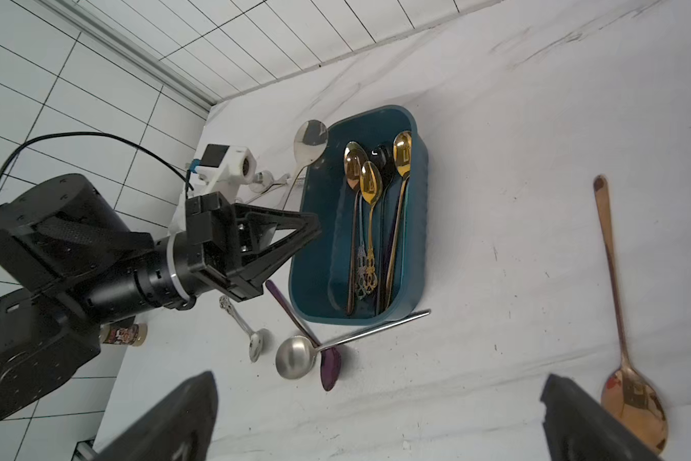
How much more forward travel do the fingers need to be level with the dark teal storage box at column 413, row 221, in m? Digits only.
0.251

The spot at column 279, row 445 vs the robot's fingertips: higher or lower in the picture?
lower

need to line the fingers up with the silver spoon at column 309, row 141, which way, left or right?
left

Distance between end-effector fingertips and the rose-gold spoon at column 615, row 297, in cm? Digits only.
28.1

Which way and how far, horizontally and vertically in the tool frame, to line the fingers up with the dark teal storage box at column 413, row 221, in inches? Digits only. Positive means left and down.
-1.4, 3.7

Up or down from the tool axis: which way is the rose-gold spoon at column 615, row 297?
down

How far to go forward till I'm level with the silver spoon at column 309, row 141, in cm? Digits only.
33.7

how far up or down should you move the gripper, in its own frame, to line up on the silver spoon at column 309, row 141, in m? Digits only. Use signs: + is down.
0.039

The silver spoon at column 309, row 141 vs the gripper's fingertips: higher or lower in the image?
higher

